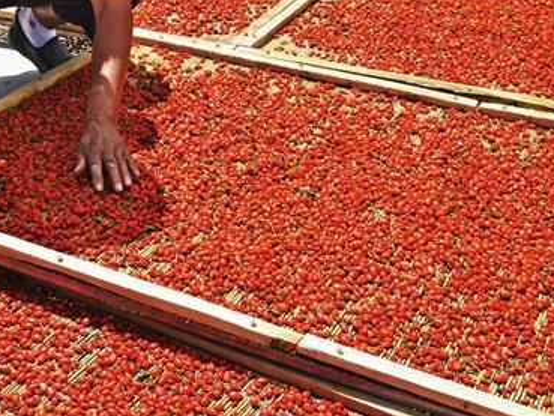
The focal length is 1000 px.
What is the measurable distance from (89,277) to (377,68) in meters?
1.61

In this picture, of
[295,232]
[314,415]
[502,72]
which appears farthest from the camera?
[502,72]

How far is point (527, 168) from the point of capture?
125 inches

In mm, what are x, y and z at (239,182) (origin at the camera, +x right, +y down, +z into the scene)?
(-119, -81, 3114)

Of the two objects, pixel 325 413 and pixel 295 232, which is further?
pixel 295 232

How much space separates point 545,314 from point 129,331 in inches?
42.5

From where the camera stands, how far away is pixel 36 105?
11.3 ft

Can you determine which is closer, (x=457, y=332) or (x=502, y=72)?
(x=457, y=332)

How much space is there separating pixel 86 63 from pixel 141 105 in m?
0.33

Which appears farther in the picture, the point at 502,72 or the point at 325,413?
the point at 502,72

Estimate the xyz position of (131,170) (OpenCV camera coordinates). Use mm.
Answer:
(-451, -116, 3053)

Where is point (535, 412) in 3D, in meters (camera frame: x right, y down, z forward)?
(0.57, 0.45, 2.30)

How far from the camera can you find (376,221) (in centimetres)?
296

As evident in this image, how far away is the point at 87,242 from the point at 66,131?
0.61m

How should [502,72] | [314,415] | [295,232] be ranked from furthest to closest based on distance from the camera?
[502,72]
[295,232]
[314,415]

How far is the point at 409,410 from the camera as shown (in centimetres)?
241

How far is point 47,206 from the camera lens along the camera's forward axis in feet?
9.76

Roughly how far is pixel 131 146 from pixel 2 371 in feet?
3.31

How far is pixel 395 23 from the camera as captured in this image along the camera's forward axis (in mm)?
4081

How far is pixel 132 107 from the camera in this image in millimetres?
3459

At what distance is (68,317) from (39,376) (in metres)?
0.23

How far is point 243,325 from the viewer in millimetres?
2497

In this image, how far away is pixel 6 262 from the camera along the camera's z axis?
275 centimetres
